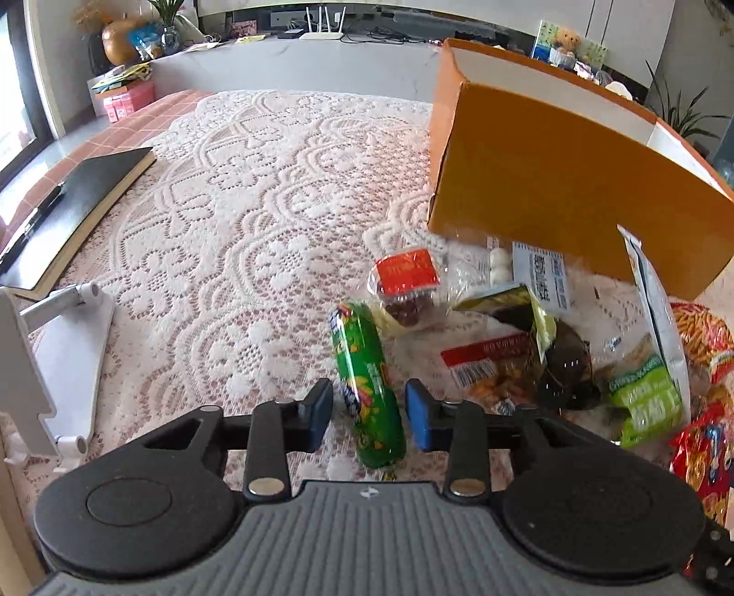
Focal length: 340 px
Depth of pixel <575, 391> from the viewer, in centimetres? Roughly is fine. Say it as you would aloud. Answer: Fourteen centimetres
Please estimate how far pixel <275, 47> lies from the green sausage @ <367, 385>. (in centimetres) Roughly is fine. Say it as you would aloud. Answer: One hundred seventy centimetres
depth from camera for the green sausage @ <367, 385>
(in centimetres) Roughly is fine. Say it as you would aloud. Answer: Fourteen centimetres
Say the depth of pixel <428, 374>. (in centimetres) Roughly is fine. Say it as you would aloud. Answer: Seventeen centimetres
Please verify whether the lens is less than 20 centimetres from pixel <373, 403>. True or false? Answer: True
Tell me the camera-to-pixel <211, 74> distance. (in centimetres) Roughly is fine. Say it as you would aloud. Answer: One hundred thirty-two centimetres
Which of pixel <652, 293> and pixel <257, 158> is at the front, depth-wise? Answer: Pixel <652, 293>
